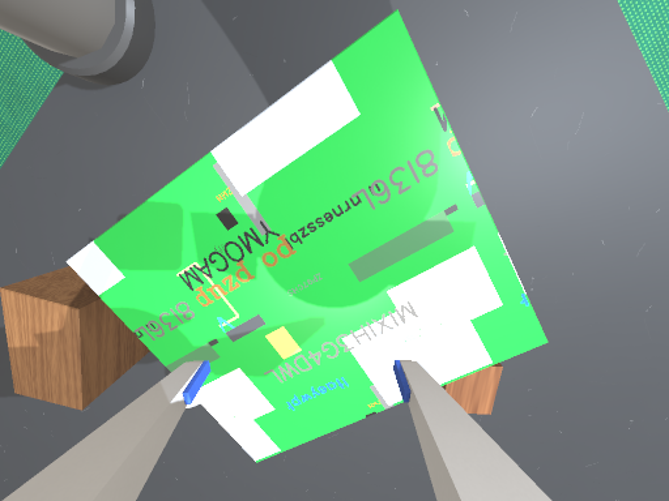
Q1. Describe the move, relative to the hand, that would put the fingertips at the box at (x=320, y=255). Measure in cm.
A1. 0.5 cm to the right, 2.5 cm up and 5.3 cm forward, relative to the hand.

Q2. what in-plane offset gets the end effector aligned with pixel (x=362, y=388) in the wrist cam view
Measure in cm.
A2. Move 3.1 cm to the right and 6.6 cm down to align with pixel (x=362, y=388).

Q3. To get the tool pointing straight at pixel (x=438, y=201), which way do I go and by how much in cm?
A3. 6.6 cm to the right and 5.5 cm up.

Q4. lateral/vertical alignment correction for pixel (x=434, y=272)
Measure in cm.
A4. Shift 6.8 cm to the right and 1.7 cm up.

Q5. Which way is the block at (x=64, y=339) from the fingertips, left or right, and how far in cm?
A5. Roughly 17.0 cm to the left.

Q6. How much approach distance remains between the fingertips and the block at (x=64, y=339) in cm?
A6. I'd say 6.6 cm.

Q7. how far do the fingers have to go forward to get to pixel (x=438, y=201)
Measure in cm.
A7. Still 5.0 cm.

